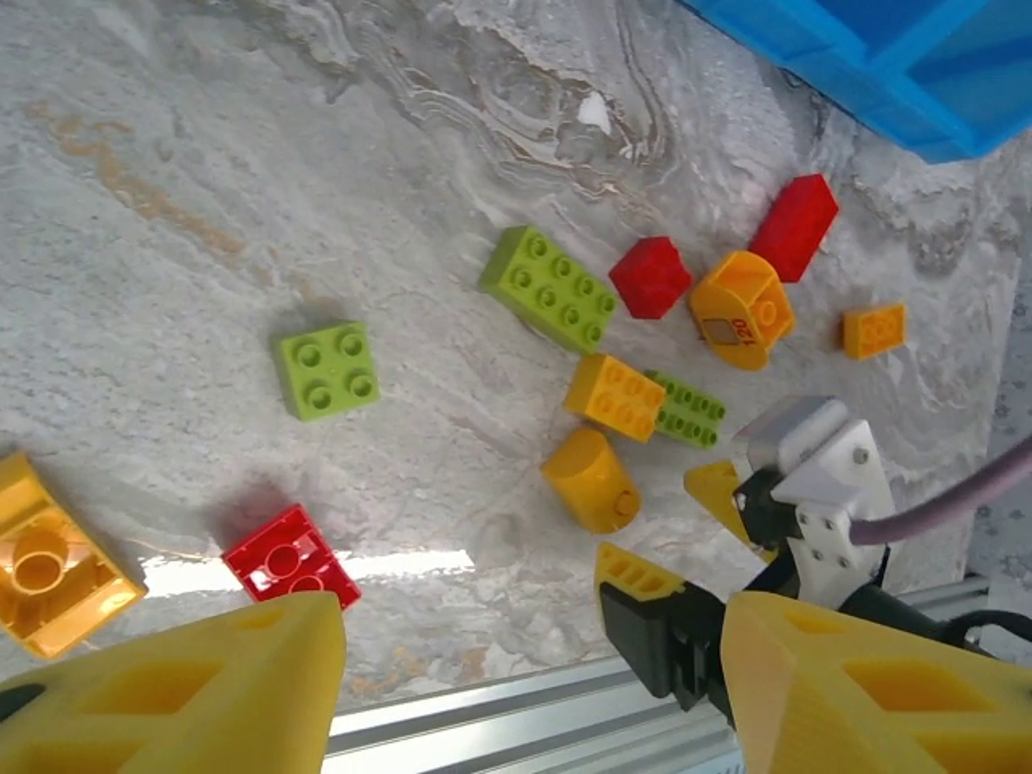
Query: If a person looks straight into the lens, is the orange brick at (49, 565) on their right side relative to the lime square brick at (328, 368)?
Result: yes
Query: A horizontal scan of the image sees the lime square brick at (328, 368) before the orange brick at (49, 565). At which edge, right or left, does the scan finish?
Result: left
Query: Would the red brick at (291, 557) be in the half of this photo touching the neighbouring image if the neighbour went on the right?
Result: no
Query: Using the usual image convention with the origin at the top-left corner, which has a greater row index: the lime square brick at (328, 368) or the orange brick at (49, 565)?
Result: the orange brick
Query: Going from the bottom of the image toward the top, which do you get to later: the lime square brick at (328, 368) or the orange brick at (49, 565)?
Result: the lime square brick
